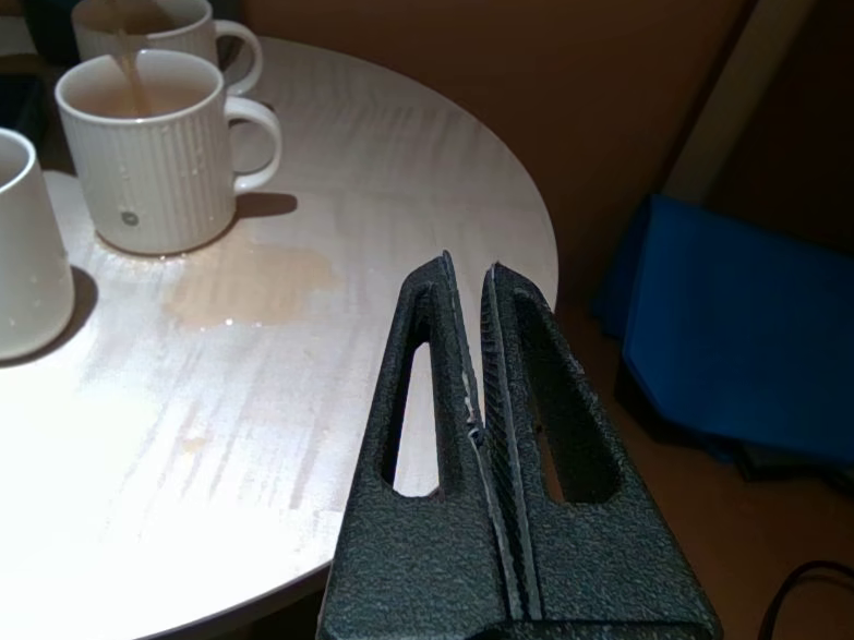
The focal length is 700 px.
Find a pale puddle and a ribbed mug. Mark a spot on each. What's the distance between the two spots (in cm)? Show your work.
Pale puddle: at (249, 285), depth ≈ 41.6 cm
Ribbed mug: at (157, 160), depth ≈ 38.6 cm
Gap in the image plane ≈ 8.1 cm
Depth gap = 41.6 − 38.6 = 3.0 cm
Total distance = √(gap in the image plane² + depth gap²) = √(8.1² + 3.0²) = 8.6 cm
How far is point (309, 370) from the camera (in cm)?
36.7
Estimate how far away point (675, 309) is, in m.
0.70
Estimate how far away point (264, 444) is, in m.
0.33
